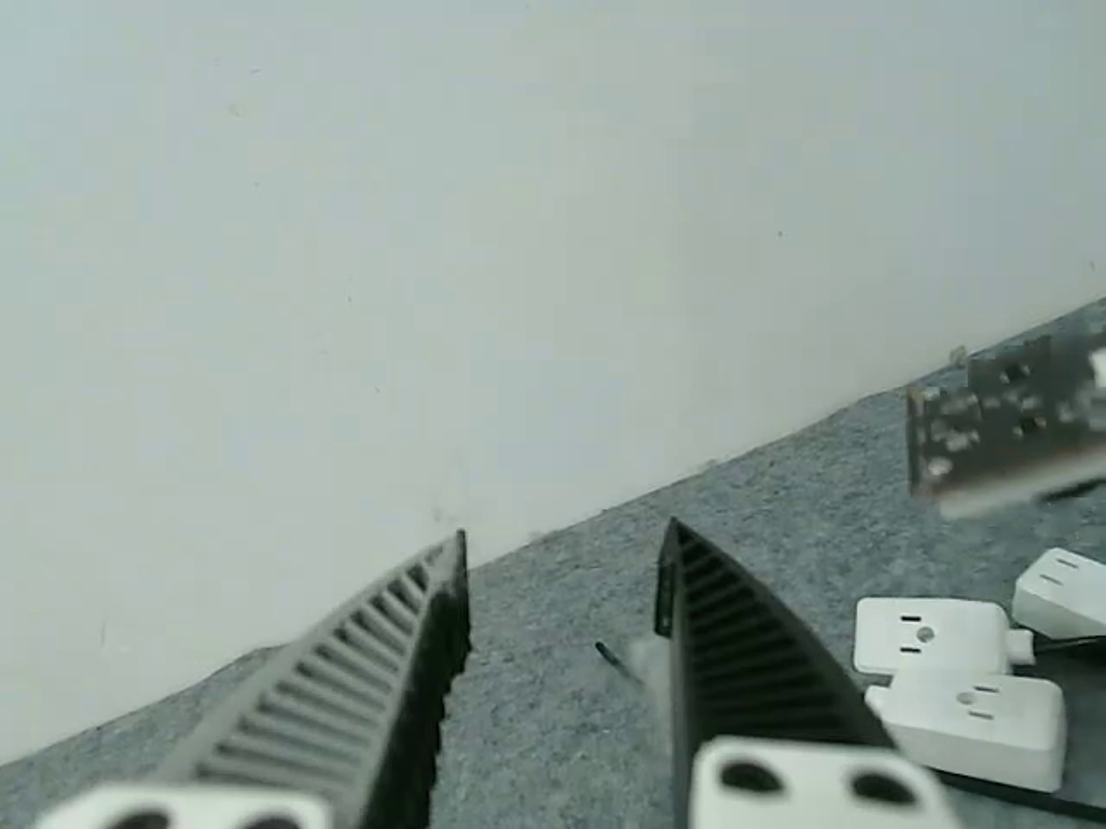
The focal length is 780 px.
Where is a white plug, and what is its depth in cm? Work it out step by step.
Location: (985, 726)
Opposite edges: (959, 773), (972, 672)
Size in the image = √((972 - 959)² + (773 - 672)²) = 102 px
Real size ≈ 3.2 cm
Distance from the camera = focal length · real size / size in the image = 780 · 3.2 / 102 = 24.5 cm
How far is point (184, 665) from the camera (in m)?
0.441
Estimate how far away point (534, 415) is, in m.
0.456
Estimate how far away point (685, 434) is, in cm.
48.2
